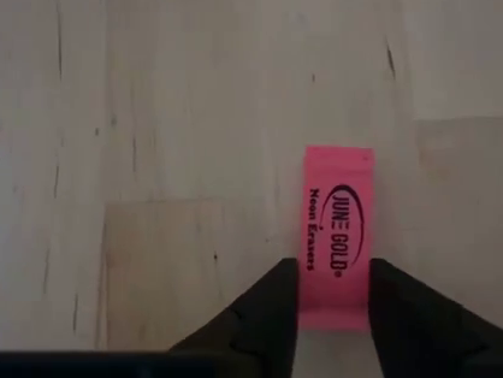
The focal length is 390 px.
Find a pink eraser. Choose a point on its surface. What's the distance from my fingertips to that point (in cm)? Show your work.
Where the fingertips would meet: pixel (339, 281), depth ~ 11.0 cm
Pink eraser: pixel (333, 258), depth ~ 9.7 cm
Forward = object depth - fingertip depth = 9.7 - 11.0 = -1.3 cm
Right of the fingertips ~ -0.3 cm
Down from the fingertips ~ -0.8 cm
Total distance = sqrt(forward**2 + right**2 + down**2) = sqrt((-1.3)**2 + (-0.3)**2 + (-0.8)**2) = 1.6 cm
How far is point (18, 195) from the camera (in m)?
0.110
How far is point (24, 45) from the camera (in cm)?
11.5
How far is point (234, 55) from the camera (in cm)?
11.6
